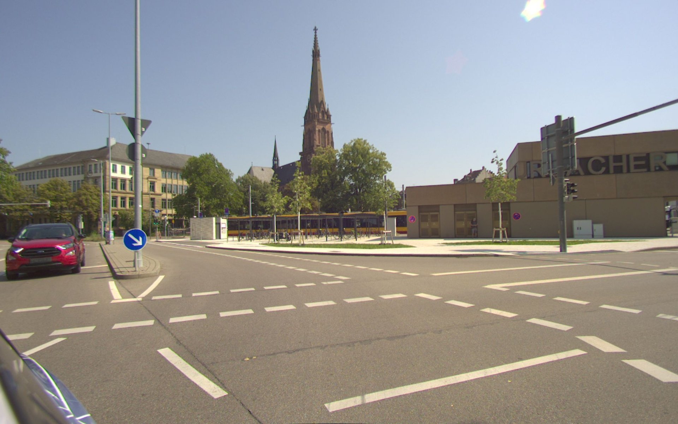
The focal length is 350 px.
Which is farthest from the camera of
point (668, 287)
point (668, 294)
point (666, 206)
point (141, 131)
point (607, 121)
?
point (666, 206)

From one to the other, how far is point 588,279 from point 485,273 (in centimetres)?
217

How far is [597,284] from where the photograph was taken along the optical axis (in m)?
7.28

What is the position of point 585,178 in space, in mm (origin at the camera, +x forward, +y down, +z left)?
(26852, -2400, -19171)

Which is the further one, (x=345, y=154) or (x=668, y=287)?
(x=345, y=154)

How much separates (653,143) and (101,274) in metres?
34.1

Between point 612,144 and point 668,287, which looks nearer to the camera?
point 668,287

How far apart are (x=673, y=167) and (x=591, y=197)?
32.4 ft

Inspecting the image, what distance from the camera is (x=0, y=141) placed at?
4833 cm

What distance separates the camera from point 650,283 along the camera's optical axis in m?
7.36

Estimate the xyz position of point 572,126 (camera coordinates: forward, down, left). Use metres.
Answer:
(16.11, -3.74, -10.94)

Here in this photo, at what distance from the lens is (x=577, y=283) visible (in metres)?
7.57

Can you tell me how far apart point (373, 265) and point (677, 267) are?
327 inches

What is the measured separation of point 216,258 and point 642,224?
29.3m

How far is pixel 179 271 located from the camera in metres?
10.3

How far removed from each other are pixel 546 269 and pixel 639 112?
8.58 meters

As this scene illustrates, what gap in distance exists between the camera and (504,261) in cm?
1221

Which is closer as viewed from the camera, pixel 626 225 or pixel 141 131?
pixel 141 131

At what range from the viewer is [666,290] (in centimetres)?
666

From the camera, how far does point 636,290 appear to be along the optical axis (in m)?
6.71

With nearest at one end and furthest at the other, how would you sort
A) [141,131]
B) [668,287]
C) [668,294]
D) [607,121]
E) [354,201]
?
[668,294] < [668,287] < [141,131] < [607,121] < [354,201]

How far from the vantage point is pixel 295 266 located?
11310 mm

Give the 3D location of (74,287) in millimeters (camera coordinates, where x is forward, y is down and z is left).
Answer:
(7903, 1679, 5808)
